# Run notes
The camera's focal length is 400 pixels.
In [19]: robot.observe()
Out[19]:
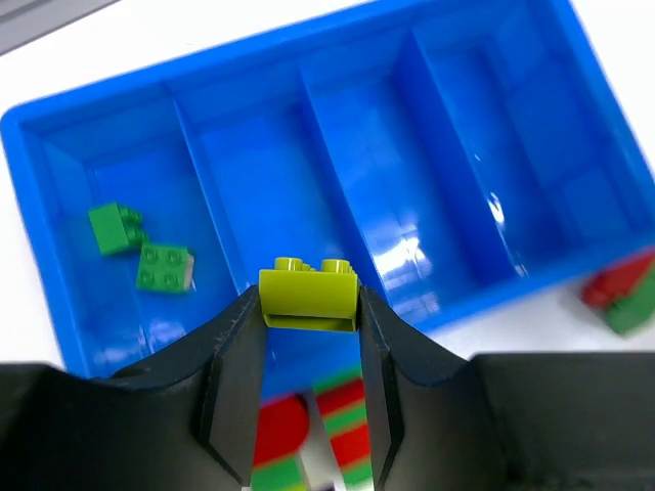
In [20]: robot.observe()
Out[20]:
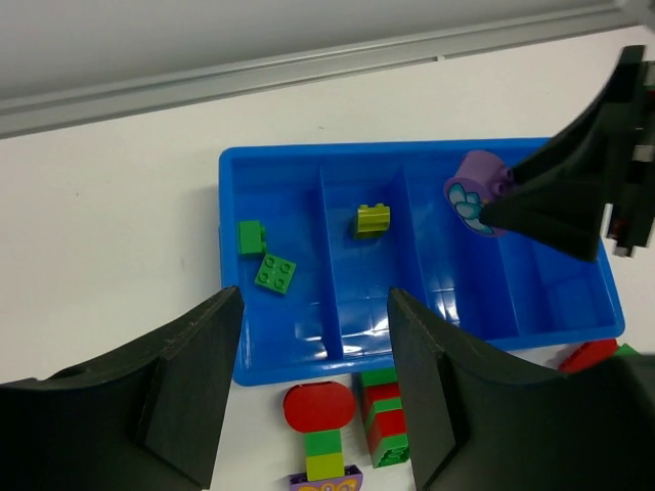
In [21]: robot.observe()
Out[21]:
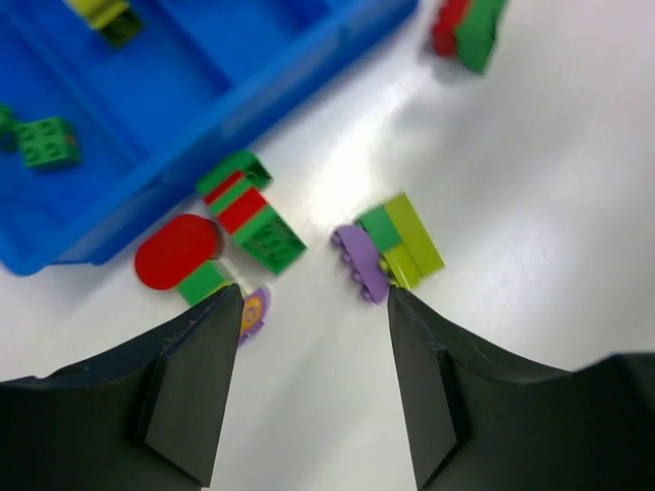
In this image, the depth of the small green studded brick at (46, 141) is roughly twenty-nine centimetres.
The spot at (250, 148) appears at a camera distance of thirty-two centimetres.
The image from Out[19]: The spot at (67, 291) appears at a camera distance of twenty-one centimetres.
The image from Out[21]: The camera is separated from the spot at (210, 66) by thirty-one centimetres.
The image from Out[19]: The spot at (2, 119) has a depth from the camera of twenty-two centimetres.
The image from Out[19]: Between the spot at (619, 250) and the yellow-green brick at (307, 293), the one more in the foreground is the yellow-green brick at (307, 293).
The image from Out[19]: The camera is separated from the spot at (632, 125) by thirty-three centimetres.
